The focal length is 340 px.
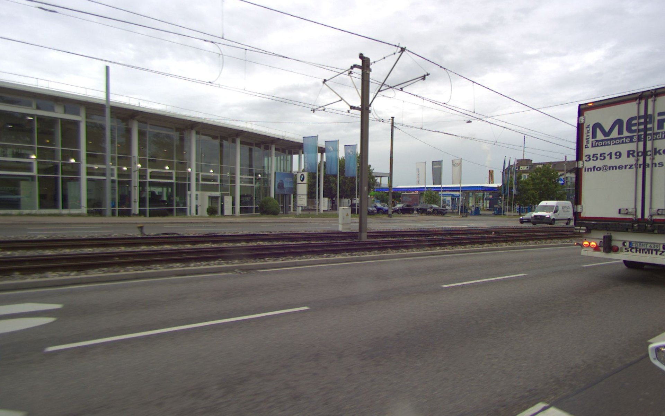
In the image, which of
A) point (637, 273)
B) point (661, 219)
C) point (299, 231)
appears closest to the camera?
point (661, 219)

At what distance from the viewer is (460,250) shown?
1259 cm

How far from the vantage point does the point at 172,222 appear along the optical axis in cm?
2327

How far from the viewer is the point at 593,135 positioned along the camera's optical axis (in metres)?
7.51

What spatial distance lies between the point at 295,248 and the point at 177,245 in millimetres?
3834

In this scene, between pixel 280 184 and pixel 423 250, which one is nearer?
pixel 423 250

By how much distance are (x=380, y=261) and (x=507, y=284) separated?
11.6ft

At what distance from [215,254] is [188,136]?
2707 centimetres

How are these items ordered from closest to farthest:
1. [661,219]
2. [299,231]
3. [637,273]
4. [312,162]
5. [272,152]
[661,219]
[637,273]
[299,231]
[312,162]
[272,152]

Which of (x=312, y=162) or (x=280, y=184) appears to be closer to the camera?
(x=312, y=162)

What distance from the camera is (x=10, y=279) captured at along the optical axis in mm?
6158

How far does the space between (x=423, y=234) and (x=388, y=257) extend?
27.6 ft

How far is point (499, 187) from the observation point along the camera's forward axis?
59192mm

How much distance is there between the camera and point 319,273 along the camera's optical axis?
310 inches

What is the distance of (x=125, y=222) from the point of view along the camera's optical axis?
2163 cm

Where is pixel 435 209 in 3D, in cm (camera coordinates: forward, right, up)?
(5018, 1482, 7)

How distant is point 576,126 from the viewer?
7784 mm

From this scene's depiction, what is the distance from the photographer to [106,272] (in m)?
6.85

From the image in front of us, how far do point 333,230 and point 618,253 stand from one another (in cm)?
1244

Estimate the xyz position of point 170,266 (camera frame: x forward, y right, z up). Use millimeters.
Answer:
(7529, -3620, -1181)

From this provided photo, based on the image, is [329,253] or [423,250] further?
[423,250]

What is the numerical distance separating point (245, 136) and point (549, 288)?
122 ft

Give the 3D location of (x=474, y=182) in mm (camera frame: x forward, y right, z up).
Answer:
(72050, 29514, 5696)
